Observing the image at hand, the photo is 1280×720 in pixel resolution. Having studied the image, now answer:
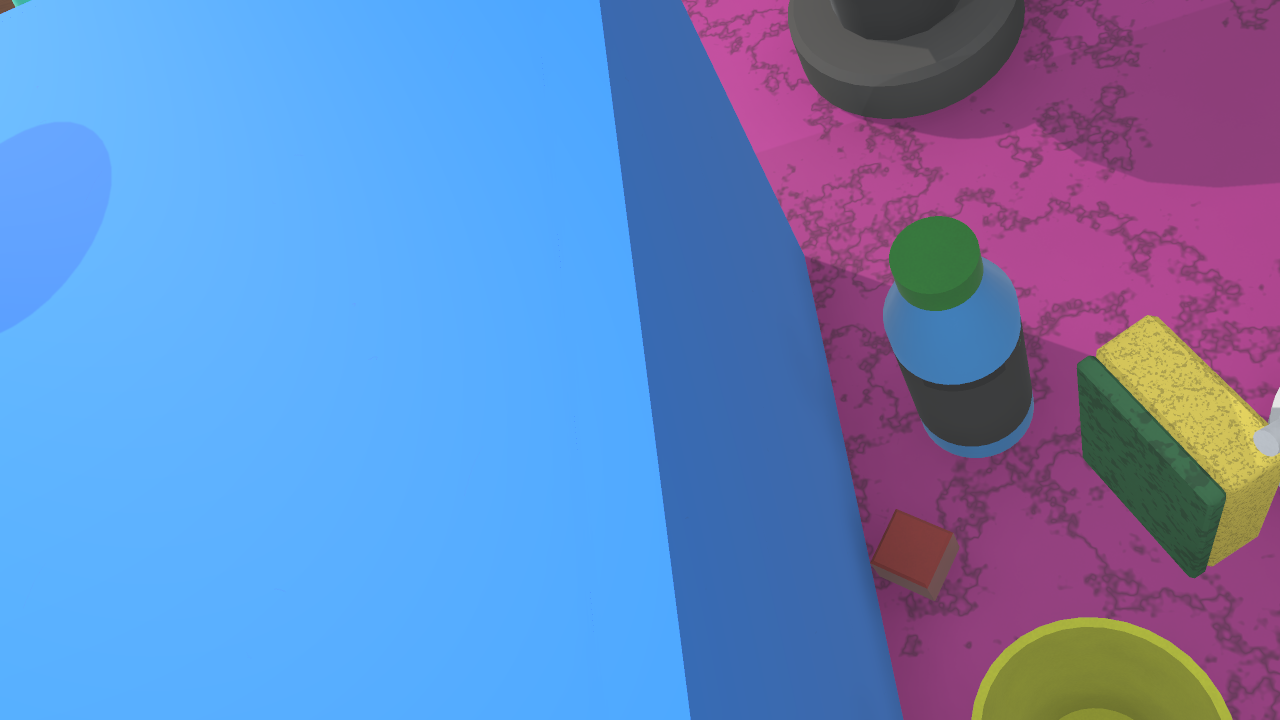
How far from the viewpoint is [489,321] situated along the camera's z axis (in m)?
0.25

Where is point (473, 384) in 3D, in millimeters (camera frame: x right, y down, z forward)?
(-36, 5, 241)

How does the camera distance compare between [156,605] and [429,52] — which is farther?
[429,52]

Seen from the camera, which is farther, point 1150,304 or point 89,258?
point 1150,304

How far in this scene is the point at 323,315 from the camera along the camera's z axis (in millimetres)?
265

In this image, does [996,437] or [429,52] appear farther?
[996,437]

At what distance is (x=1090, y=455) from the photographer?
39.2 centimetres

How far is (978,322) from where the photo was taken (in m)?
0.39

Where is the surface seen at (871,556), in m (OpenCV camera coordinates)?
(0.101, 0.085, 0.484)

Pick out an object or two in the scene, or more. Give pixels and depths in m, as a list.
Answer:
- sponge [1175,444]: 0.314 m

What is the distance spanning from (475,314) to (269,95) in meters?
0.11

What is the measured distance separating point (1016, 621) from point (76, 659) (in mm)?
347

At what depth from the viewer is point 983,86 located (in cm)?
56.0

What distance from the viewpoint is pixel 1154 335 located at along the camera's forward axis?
1.079ft

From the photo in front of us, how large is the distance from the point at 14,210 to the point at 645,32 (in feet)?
0.63

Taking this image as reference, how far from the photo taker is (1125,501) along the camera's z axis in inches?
15.31

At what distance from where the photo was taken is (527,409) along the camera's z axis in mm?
233

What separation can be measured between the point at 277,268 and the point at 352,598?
0.301ft
